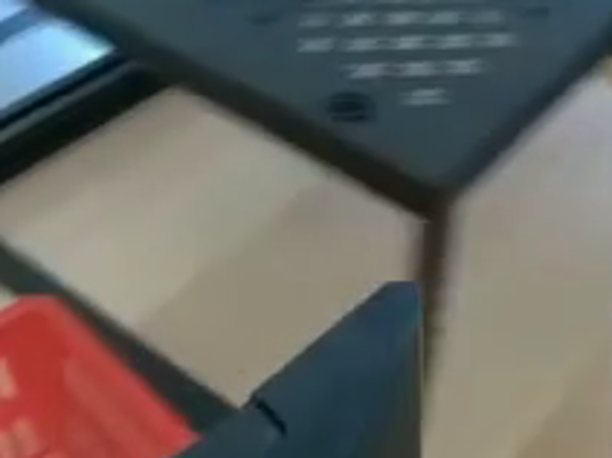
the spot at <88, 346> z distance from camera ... 11.1 in.
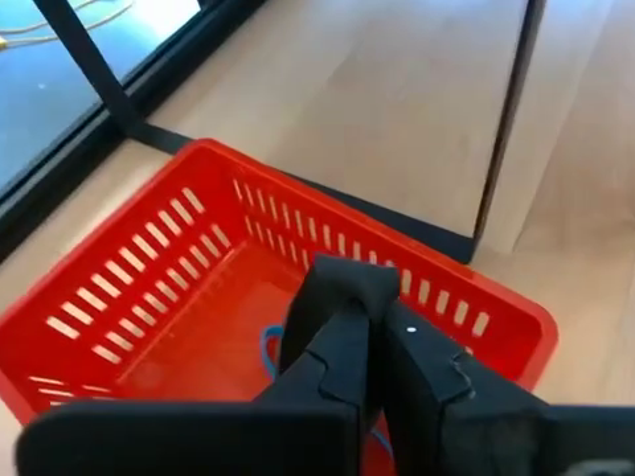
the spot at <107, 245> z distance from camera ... 6.6 in.
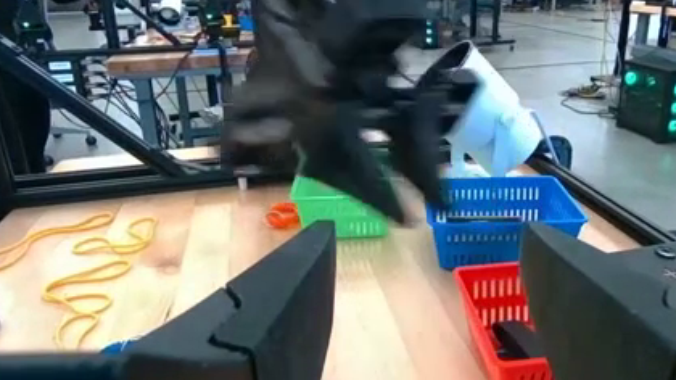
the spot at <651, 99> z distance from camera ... 124.2 in.
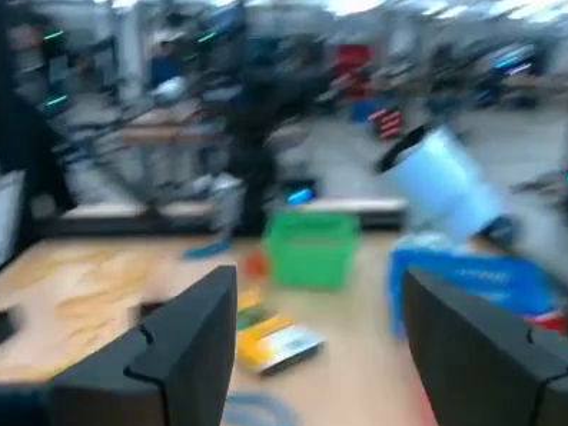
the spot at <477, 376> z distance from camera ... 3.0 in.
